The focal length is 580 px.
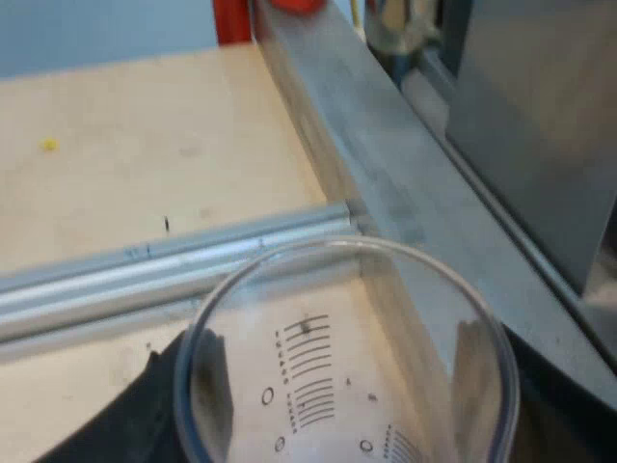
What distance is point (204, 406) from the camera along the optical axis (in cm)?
10.5

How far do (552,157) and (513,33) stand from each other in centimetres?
5.2

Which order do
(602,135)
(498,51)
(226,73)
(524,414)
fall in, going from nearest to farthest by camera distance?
1. (524,414)
2. (602,135)
3. (498,51)
4. (226,73)

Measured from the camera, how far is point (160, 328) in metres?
0.270

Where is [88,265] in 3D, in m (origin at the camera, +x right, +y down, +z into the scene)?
(-0.102, 0.009, 0.262)

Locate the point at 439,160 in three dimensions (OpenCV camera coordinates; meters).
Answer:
(0.058, -0.041, 0.278)

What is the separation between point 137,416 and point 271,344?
0.045 m

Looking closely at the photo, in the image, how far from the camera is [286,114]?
1.315ft

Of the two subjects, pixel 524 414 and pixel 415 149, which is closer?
pixel 524 414

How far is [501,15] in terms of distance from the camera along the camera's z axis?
0.233 meters

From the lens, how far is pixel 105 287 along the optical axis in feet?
0.838

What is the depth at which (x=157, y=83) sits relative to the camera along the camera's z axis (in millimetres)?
435

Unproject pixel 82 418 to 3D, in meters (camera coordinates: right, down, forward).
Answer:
(-0.094, 0.070, 0.238)

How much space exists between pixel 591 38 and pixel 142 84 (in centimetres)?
33.3

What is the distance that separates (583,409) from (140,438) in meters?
0.062

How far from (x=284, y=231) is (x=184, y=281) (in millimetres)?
52

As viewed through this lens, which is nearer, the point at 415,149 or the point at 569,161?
the point at 569,161

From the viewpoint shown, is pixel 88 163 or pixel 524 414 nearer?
pixel 524 414

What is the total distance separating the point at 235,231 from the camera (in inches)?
10.88

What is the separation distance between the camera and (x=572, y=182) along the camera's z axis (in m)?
0.211

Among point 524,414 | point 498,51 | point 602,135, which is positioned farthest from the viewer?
point 498,51

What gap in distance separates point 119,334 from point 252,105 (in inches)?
8.05

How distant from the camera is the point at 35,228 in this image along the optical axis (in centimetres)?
32.2
